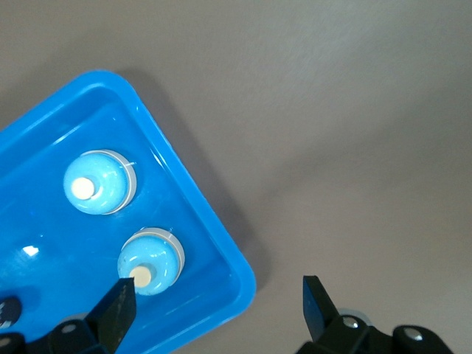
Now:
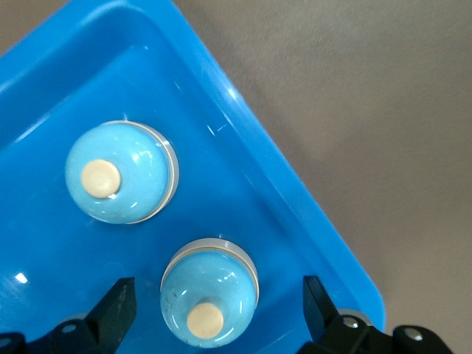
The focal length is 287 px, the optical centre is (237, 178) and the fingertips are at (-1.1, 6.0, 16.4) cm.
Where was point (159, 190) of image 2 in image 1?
[121, 194]
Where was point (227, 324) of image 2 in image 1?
[156, 280]
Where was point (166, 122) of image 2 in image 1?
[129, 150]
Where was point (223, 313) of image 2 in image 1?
[151, 273]
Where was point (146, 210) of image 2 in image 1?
[112, 207]
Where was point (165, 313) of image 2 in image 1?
[119, 271]
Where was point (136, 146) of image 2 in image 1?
[107, 168]
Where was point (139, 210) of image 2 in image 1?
[107, 207]
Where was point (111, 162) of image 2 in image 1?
[90, 179]
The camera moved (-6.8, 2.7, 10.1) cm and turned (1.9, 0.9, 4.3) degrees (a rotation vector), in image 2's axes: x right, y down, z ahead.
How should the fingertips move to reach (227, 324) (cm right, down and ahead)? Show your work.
Same point in image 1: (156, 280)
Lens distortion: small
Corrected for the turn = (156, 280) rotated by (-1.9, -0.9, -4.3) degrees = (158, 297)
Disparity in x = 158 − 227 = -69 px
Pixels from centre = 158 − 237 = -79 px
Depth = (focal length × move right − pixels from centre × move ahead) / disparity = (287 × (-6.8) − (-79) × 10.1) / (-69) = (-1951.6 − (-797.9)) / (-69) = -1153.7 / (-69) = 16.7 cm
Right of the camera = (x − centre x) × depth / focal length = (227 − 237) × 16.7 / 287 = -0.6 cm
Down from the camera = (y − centre y) × depth / focal length = (324 − 178) × 16.7 / 287 = 8.5 cm
From the fingertips = (right, down, depth) − fingertips = (-0.6, 8.5, 16.7) − (-1.1, 6.0, 16.4) = (0.5, 2.5, 0.3) cm
Is that point where the fingertips would close? no
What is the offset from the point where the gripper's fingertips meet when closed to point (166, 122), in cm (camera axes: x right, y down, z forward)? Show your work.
Same point in image 1: (129, 150)
Lens distortion: small
Corrected for the turn = (129, 150) rotated by (-1.9, -0.9, -4.3) degrees = (123, 168)
Disparity in y = 168 − 122 = 46 px
Pixels from centre = 168 − 178 = -10 px
Depth = (focal length × move down − pixels from centre × move ahead) / disparity = (287 × 2.7 − (-10) × 10.1) / 46 = (774.9 − (-101)) / 46 = 875.9 / 46 = 19.0 cm
Right of the camera = (x − centre x) × depth / focal length = (166 − 237) × 19.0 / 287 = -4.7 cm
Down from the camera = (y − centre y) × depth / focal length = (122 − 178) × 19.0 / 287 = -3.7 cm
From the fingertips = (right, down, depth) − fingertips = (-4.7, -3.7, 19.0) − (-1.1, 6.0, 16.4) = (-3.6, -9.7, 2.6) cm
Is that point where the fingertips would close? no
